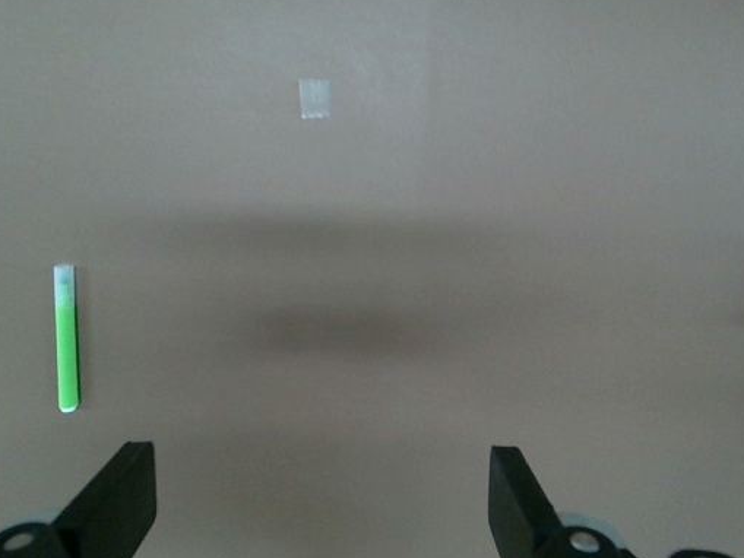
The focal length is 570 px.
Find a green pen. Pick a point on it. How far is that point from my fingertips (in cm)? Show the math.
Where the fingertips would meet: pixel (324, 457), depth ≈ 16.4 cm
Green pen: pixel (65, 272), depth ≈ 48.0 cm
Forward = object depth - fingertip depth = 48.0 - 16.4 = 31.6 cm
Right of the fingertips ≈ -24.1 cm
Down from the fingertips ≈ -3.7 cm
Distance = sqrt(forward^2 + right^2 + down^2) = sqrt(31.6^2 + (-24.1)^2 + (-3.7)^2) = 39.9 cm
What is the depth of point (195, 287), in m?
0.49
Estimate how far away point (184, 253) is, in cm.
48.2
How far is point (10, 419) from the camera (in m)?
0.51
